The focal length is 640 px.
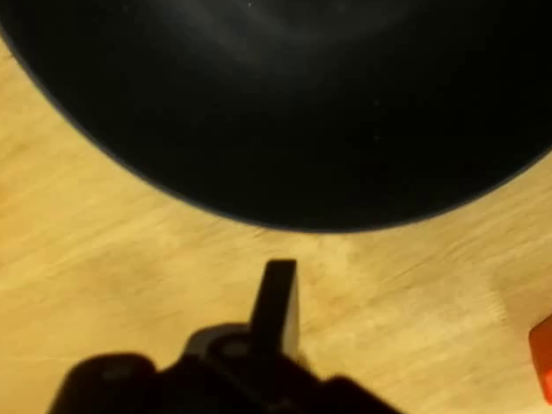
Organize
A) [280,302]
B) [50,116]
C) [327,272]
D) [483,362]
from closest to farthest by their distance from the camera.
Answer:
[280,302], [50,116], [327,272], [483,362]

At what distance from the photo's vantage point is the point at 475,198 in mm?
181

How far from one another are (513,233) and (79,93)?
0.589 ft

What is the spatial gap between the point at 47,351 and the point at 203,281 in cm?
9.0

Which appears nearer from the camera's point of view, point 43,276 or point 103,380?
point 103,380

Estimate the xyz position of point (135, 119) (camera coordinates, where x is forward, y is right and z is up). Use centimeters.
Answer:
(19.3, -3.9, 2.5)

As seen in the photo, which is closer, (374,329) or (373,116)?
(373,116)

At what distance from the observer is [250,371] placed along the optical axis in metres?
0.11

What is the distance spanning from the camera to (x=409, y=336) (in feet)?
0.99

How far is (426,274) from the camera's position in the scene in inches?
11.08

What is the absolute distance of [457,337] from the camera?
0.30 metres

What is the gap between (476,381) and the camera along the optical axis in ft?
1.03

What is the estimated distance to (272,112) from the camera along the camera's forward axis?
0.22 metres

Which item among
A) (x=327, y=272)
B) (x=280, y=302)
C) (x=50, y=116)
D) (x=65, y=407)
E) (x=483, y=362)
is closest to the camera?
(x=65, y=407)

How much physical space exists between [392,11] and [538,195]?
0.10 meters

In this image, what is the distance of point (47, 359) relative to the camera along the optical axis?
32.9 cm

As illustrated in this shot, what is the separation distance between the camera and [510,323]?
292mm

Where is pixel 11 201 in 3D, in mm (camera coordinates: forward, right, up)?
(282, -107, 2)

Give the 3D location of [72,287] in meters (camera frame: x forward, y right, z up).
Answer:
(0.304, -0.090, -0.037)

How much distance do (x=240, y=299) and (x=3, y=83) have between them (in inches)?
5.06

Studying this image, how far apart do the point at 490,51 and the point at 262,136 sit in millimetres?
78

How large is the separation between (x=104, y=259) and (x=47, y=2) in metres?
0.14

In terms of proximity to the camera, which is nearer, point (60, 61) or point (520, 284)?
point (60, 61)
